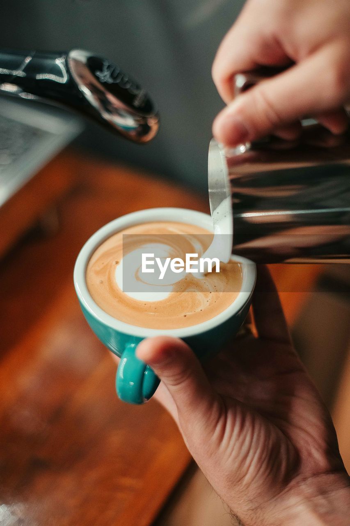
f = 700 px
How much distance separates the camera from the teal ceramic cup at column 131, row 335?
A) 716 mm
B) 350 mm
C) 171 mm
B) 350 mm
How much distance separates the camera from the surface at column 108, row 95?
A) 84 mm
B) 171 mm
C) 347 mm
C) 347 mm
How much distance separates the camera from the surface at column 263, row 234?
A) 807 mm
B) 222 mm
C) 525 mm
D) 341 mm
D) 341 mm
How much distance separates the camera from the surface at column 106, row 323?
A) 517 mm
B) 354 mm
B) 354 mm
